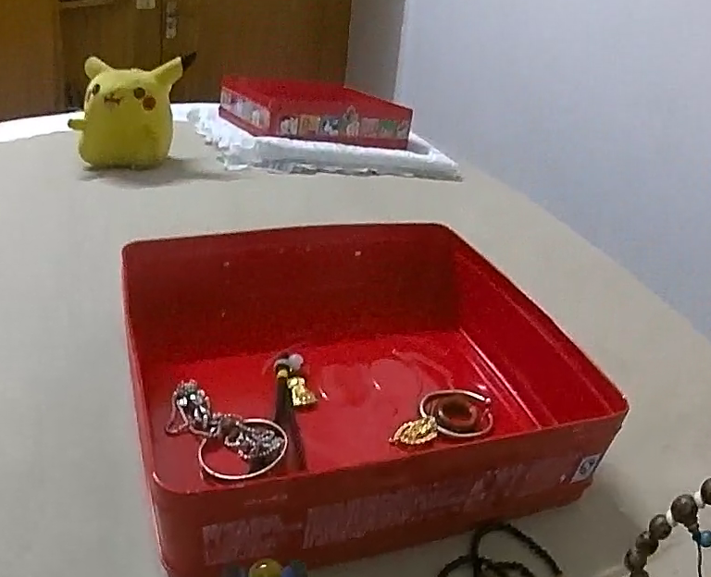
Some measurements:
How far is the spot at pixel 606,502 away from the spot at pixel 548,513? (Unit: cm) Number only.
4.8
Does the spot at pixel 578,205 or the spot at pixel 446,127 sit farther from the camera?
spot at pixel 446,127
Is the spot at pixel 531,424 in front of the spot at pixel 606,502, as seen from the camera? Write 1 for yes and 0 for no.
0
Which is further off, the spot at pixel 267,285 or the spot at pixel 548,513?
spot at pixel 267,285
